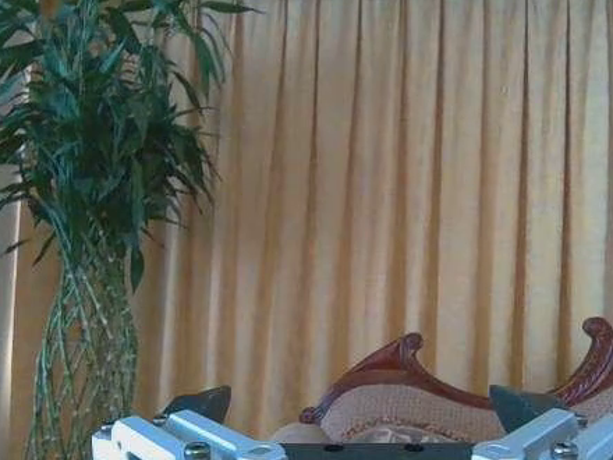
Q1. Depth to the point at 137,266, please. Give it in m.
A1. 1.91 m.

Q2. Distance from camera: which is greater, the point at 332,272 or the point at 309,411?
A2. The point at 332,272.

Q3. Is the point at 576,326 farther from the camera than the point at 230,124?
A3. No.

Q4. Does the point at 291,393 fall at a range of less than 3.8 m from the camera?
A4. Yes.

Q5. In this picture, how far from the camera is the point at 229,133? Give it in m.
A5. 2.44 m.

Q6. Please give distance of the point at 291,393 from the point at 229,133. Give it in m.
A6. 1.16 m.

